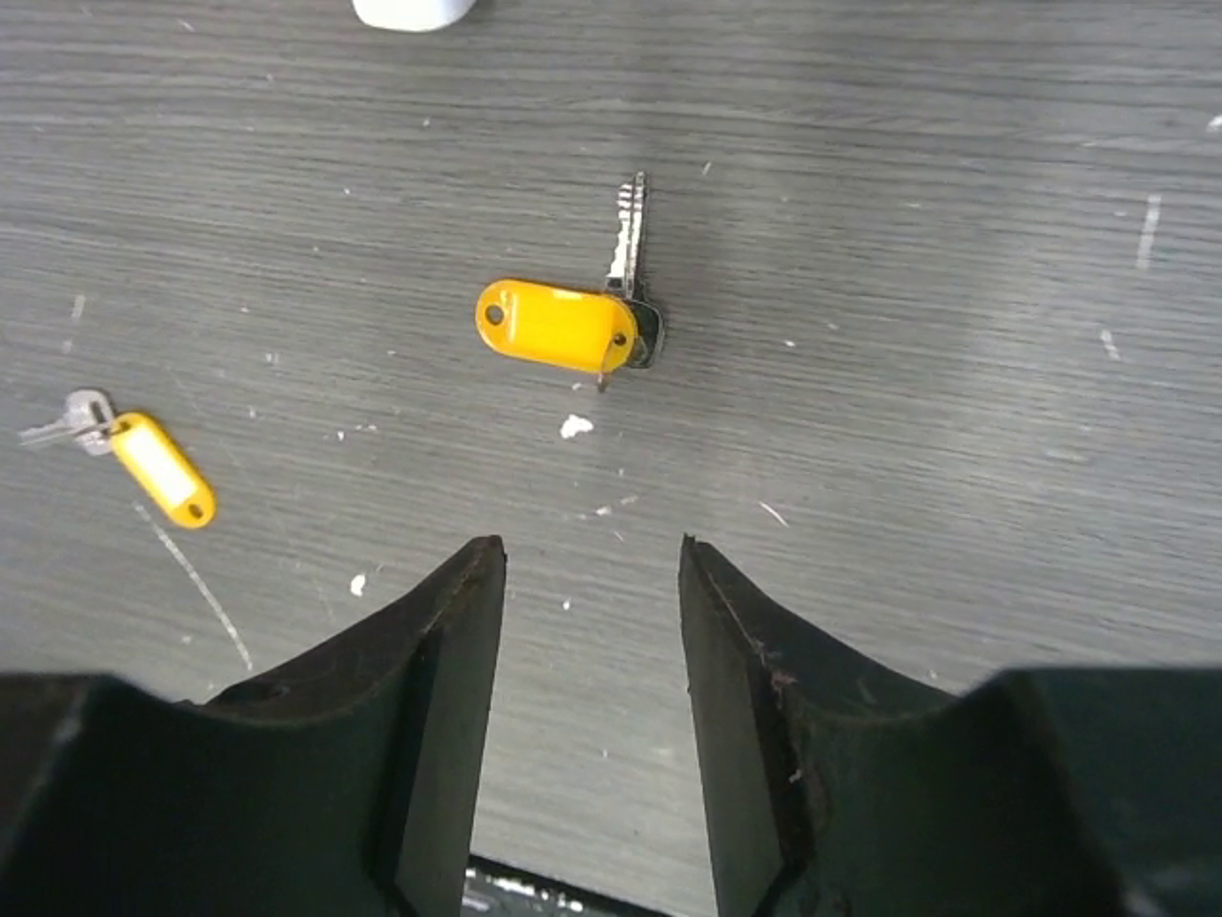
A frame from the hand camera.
Give the 3D distance separating the yellow key at [159, 467] and the small key at [86, 421]. Report lengths in centimeters. Digits only. 3.6
Estimate the actual length of the yellow key at [159, 467]. Report lengths in centimeters. Digits only. 4.9
